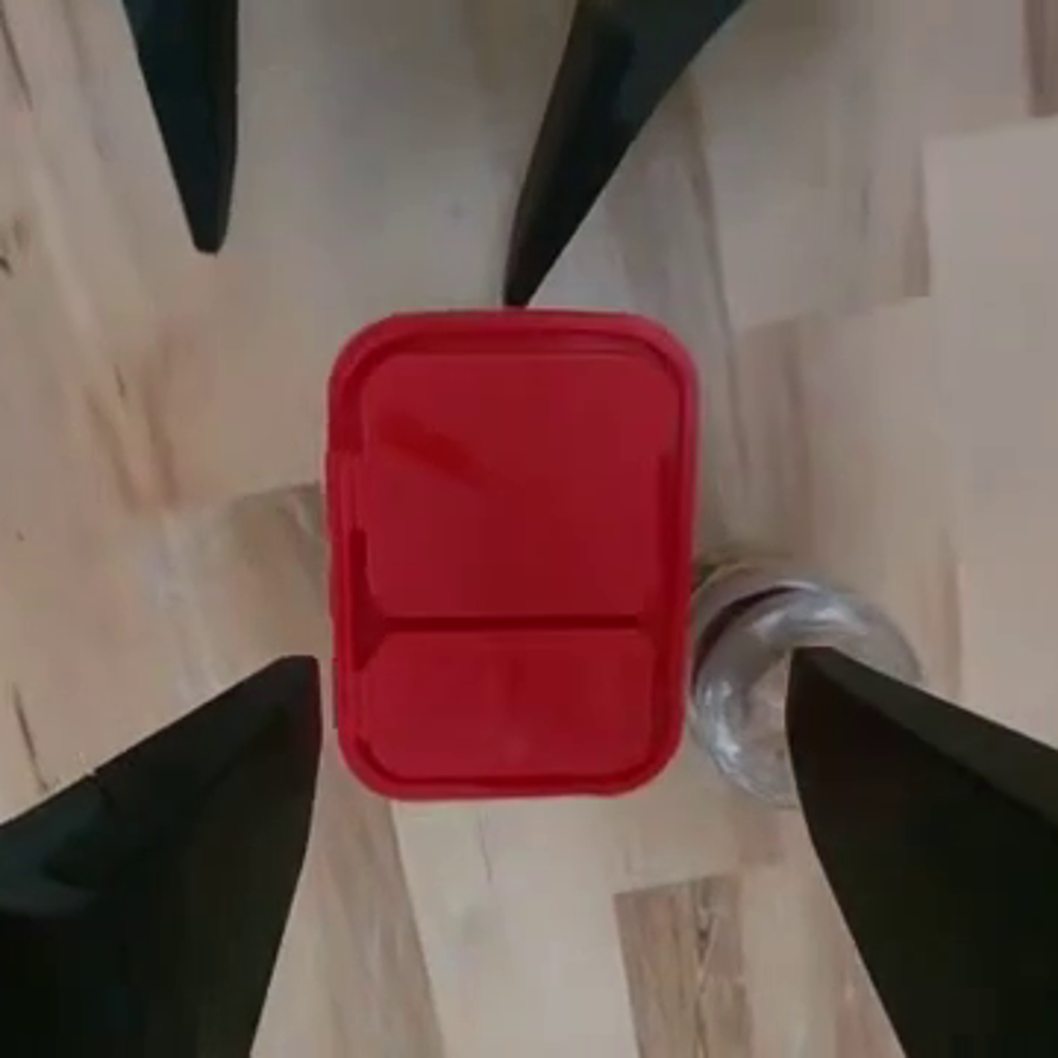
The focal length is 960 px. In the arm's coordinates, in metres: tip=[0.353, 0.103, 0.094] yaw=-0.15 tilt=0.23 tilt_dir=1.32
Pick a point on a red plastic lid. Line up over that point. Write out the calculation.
Red plastic lid: at (509, 551)
Spot straight below the gripper: (547, 655)
Error right in the picture ≈ -0.005 m
Error up in the picture ≈ 0.014 m
Picture right, in the arm's axes = (cos(yaw), sin(yaw)) = (cos(-0.15), sin(-0.15)) = (0.989, -0.149)
Picture up, in the arm's axes = (-sin(yaw), cos(yaw)) = (0.149, 0.989)
Move = error right * picture right + error up * picture up = -0.005 * (0.989, -0.149) + 0.014 * (0.149, 0.989) = (-0.003, 0.015) m
New position = tip + move = (0.353, 0.103) + (-0.003, 0.015) = (0.350, 0.118) m
Length of the move = sqrt((-0.003)^2 + 0.015^2) = 0.015 m
Lined up to begin with (within 0.02 m)? 0.015 < 0.02, so yes
